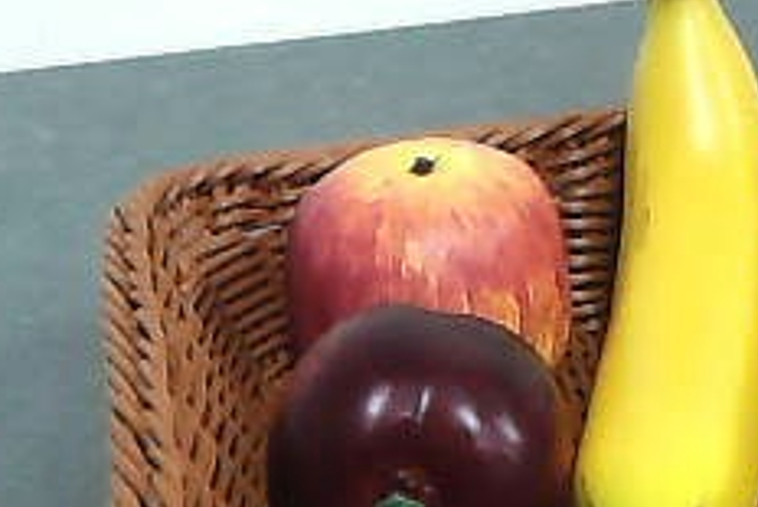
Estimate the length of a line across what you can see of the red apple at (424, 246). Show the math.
True span: about 6.5 cm
Endpoints: (288, 240), (562, 254)
Apparent span = sqrt((562 - 288)^2 + (254 - 240)^2) = 274 px
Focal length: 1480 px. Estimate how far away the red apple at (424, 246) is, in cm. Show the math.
Distance = focal length * true span / apparent span = 1480 * 6.5 / 274 = 35.1 cm
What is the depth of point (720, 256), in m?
0.345
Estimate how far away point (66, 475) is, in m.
0.389
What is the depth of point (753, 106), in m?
0.380
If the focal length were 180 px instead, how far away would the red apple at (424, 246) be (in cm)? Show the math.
Distance = focal length * true span / apparent span = 180 * 6.5 / 274 = 4.3 cm
